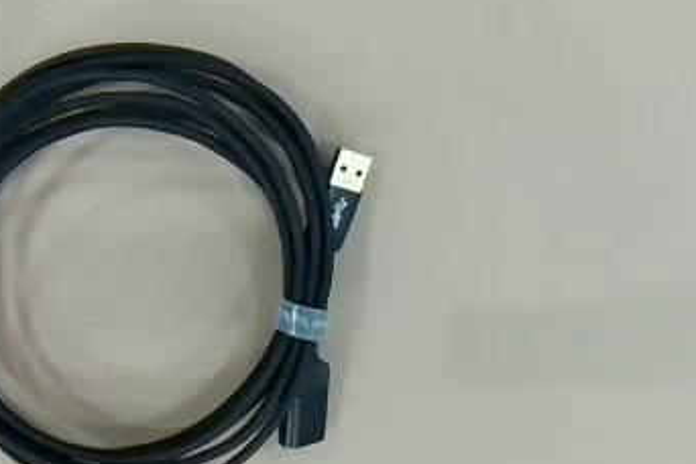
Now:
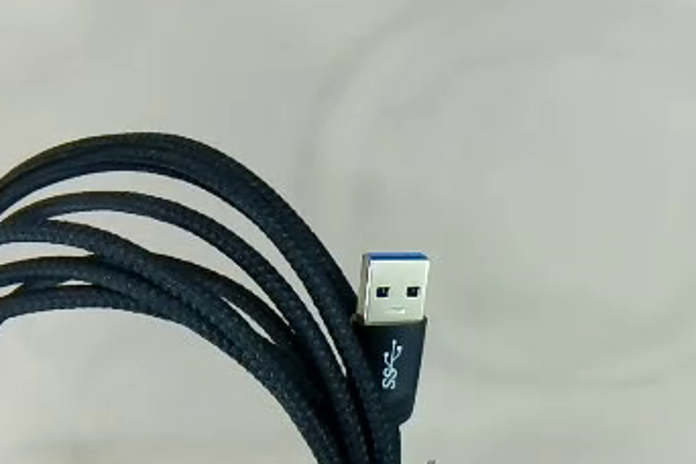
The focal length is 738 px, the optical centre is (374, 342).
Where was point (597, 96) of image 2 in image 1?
[430, 223]
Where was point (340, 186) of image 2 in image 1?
[142, 273]
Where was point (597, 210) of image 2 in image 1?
[408, 340]
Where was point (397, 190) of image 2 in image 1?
[202, 288]
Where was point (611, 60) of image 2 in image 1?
[452, 188]
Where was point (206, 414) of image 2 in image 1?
out of view
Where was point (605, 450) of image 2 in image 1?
out of view
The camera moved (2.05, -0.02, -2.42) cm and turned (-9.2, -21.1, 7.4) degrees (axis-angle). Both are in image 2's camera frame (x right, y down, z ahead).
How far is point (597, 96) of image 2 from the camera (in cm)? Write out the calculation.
Match in image 1: (430, 223)
Lens distortion: too large to triangulate
Depth ≈ 24.5 cm
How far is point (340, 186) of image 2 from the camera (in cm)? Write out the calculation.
Match in image 1: (142, 273)
Lens distortion: too large to triangulate
Depth ≈ 27.6 cm
